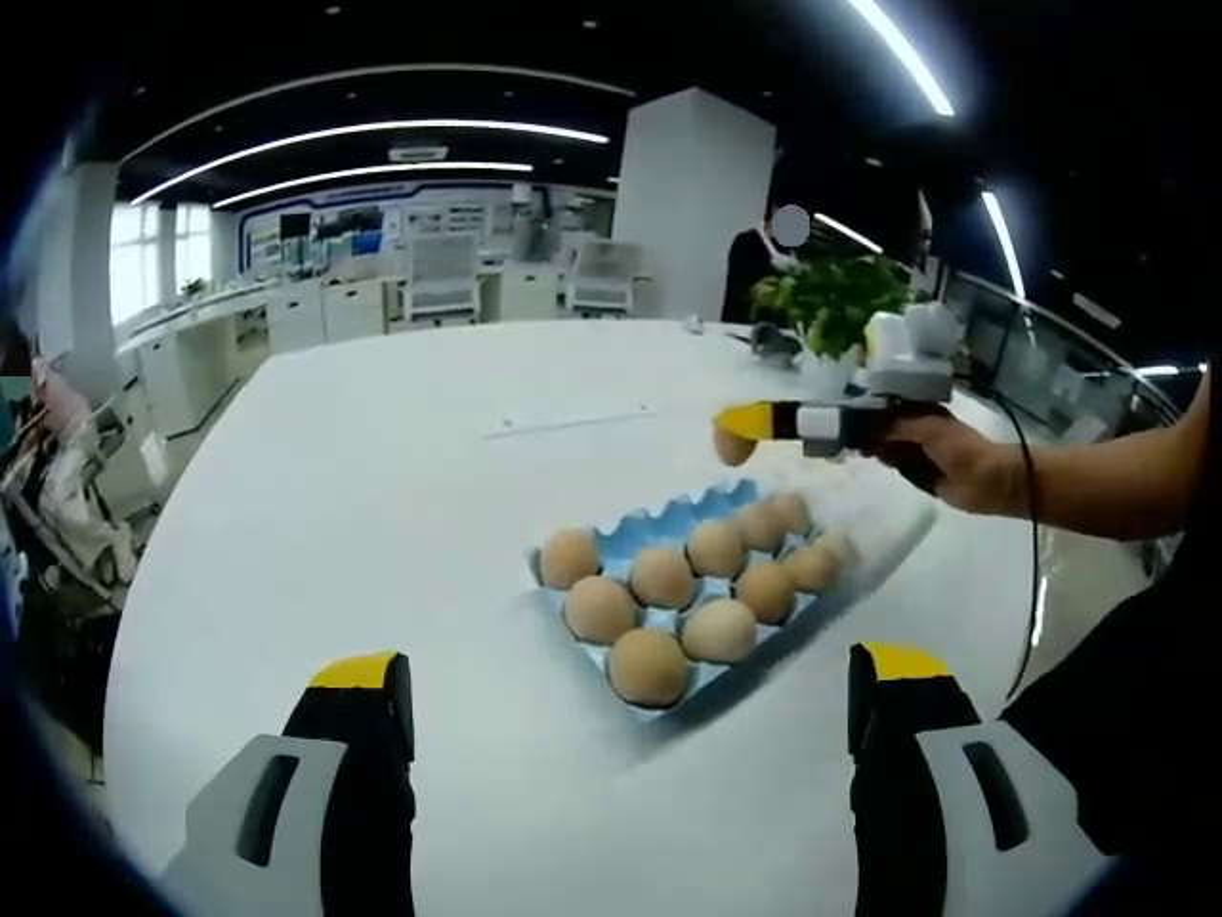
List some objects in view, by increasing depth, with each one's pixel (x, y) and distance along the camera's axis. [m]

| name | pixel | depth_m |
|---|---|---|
| blue egg tray | [674, 522] | 0.336 |
| green potted plant | [829, 300] | 0.701 |
| white cabinet | [354, 310] | 1.870 |
| white office chair | [442, 283] | 2.074 |
| white cabinet | [527, 291] | 2.412 |
| white office chair | [600, 279] | 2.603 |

